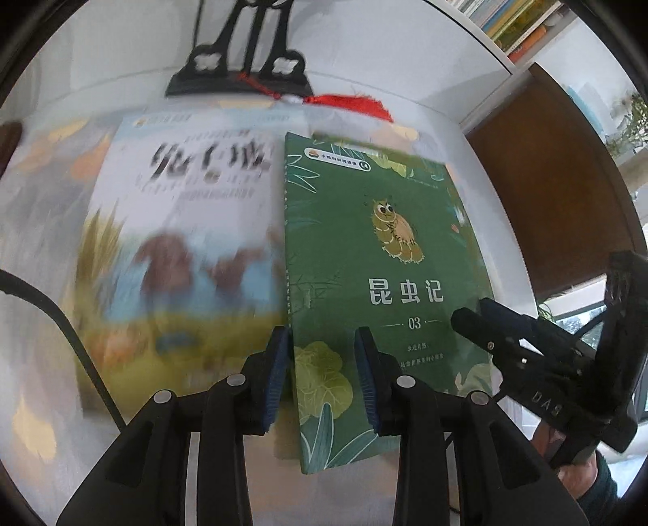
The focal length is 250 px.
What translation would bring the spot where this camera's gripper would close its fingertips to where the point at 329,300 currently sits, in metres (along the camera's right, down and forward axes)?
(0.005, -0.018, 0.006)

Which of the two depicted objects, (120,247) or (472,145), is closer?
(120,247)

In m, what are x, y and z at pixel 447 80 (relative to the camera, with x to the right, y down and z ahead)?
(0.203, -0.305, 0.275)

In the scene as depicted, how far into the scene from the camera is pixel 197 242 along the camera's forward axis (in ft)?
0.416

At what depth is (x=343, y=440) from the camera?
0.110 metres

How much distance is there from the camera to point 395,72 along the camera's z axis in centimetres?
26.2

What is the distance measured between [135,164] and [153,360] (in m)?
0.130

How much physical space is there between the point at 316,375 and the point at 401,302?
71 millimetres

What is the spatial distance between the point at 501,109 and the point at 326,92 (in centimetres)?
37.4

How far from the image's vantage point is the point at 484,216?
10.68 inches

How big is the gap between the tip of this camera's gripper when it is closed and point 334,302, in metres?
0.019

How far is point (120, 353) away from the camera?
0.091 meters

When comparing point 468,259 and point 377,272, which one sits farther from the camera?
point 468,259

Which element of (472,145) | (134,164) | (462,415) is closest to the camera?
(462,415)

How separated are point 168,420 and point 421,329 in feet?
0.483

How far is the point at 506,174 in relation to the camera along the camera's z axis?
0.352 m

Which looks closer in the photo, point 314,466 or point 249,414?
point 249,414

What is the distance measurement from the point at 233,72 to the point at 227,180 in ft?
0.468

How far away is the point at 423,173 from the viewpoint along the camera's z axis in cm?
21.6

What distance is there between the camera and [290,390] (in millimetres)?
119

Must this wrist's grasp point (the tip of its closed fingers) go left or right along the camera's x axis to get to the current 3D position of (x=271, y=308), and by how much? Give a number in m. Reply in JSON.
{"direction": "left", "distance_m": 0.026}

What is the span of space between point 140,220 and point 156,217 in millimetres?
11

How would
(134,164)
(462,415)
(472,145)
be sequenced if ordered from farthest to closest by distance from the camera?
1. (472,145)
2. (134,164)
3. (462,415)

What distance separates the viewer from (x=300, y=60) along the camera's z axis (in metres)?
0.182

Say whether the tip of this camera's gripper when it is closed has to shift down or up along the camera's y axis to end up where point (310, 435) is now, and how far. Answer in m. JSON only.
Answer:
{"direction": "down", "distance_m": 0.049}

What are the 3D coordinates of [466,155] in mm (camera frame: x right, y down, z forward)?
(236, -187, 324)

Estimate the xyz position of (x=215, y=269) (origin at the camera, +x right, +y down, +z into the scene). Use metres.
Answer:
(-0.057, 0.000, 0.126)
